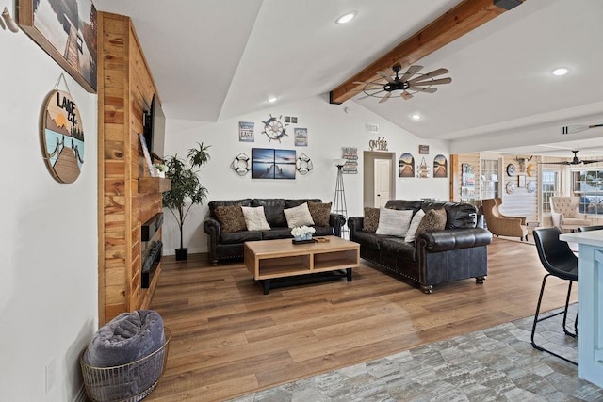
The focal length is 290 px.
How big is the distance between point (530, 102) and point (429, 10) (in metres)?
2.74

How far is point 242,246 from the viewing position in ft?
14.6

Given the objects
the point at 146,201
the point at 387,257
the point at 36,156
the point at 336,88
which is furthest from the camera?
the point at 336,88

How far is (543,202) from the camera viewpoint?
8.96 metres

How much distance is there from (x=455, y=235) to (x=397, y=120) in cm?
412

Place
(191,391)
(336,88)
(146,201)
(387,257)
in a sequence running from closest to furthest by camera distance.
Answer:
(191,391), (146,201), (387,257), (336,88)

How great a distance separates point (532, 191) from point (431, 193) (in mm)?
4036

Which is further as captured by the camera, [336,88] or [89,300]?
[336,88]

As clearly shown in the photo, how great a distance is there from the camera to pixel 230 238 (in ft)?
14.5

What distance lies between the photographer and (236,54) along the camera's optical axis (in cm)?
259

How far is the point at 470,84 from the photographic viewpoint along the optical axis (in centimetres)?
469

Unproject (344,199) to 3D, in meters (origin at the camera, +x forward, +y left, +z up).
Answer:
(6.39, -0.93, 0.04)

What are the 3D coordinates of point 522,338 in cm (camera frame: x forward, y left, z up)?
(223, -167, -104)

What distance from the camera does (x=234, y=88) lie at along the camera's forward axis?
359 centimetres

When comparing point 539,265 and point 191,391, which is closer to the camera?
point 191,391

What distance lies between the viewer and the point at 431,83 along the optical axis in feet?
12.1

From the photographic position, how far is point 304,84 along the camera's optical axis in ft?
15.0

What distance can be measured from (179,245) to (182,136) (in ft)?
6.22

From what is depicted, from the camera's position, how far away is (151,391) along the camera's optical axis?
1.67 metres

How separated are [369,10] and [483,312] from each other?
2957 mm

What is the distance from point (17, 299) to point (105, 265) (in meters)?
0.98

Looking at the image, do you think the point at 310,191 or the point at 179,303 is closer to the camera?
the point at 179,303

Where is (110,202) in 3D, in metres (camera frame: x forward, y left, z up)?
(1.95, 1.26, -0.01)
